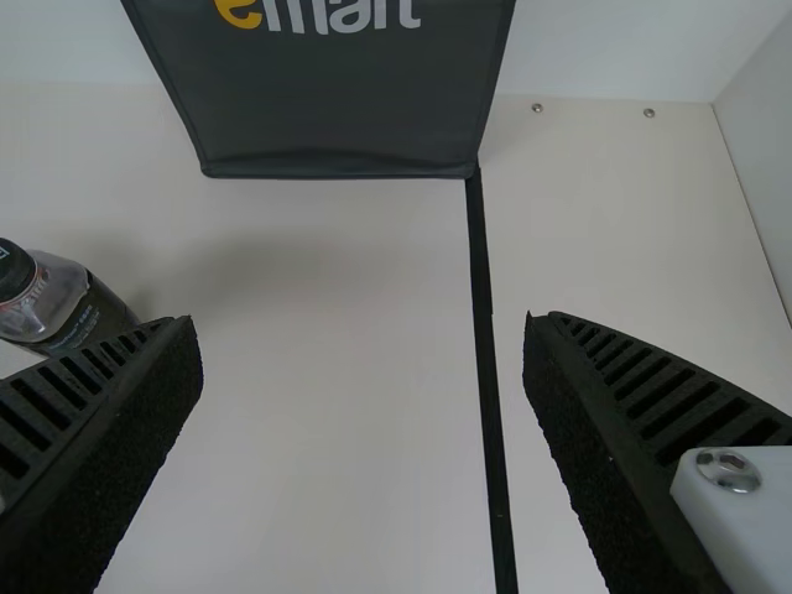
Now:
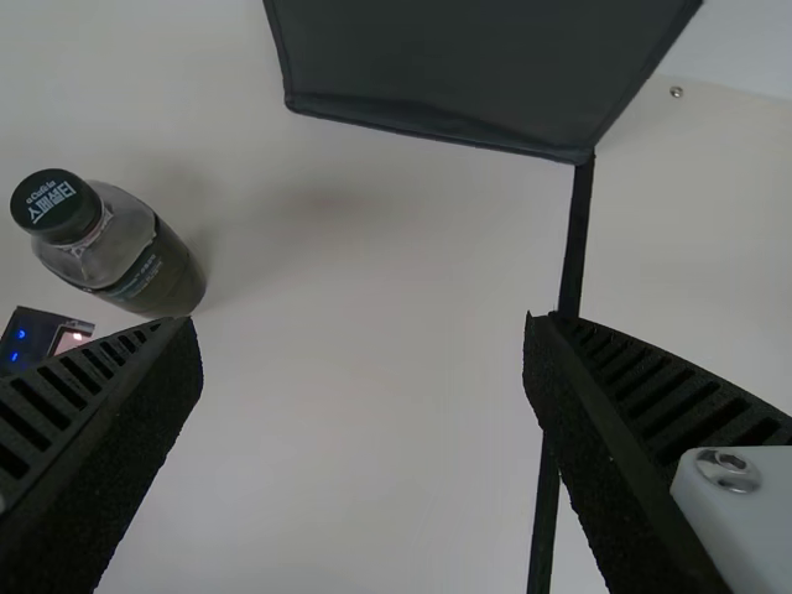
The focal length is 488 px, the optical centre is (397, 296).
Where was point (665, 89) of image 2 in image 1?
[527, 107]
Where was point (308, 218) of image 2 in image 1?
[236, 264]
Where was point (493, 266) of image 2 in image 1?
[408, 275]
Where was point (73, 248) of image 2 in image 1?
[10, 304]
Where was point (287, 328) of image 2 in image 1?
[230, 363]
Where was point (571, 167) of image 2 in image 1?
[461, 182]
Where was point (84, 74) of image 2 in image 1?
[12, 177]
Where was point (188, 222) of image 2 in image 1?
[125, 287]
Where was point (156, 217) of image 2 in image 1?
[88, 272]
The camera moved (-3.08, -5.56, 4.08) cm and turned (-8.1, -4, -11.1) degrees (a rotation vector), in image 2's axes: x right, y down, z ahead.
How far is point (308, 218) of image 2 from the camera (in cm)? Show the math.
Match in image 1: (236, 264)
Lens distortion: small
Without the rotation = (236, 264) rotated by (8.1, 4, 11.1) degrees = (285, 168)
Shift in y = 168 - 218 = -50 px
Pixels from centre = 168 - 296 = -128 px
Depth = (focal length * move down - pixels from centre * move ahead) / shift = (488 * (-5.56) - (-128) * 4.08) / (-50) = (-2713.28 - (-522.24)) / (-50) = -2191.04 / (-50) = 43.8 cm
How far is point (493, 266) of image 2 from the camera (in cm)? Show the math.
Match in image 1: (408, 275)
Lens distortion: small
Without the rotation = (408, 275) rotated by (8.1, 4, 11.1) degrees = (453, 211)
Shift in y = 211 - 266 = -55 px
Pixels from centre = 211 - 296 = -85 px
Depth = (focal length * move down - pixels from centre * move ahead) / shift = (488 * (-5.56) - (-85) * 4.08) / (-55) = (-2713.28 - (-346.8)) / (-55) = -2366.48 / (-55) = 43.0 cm
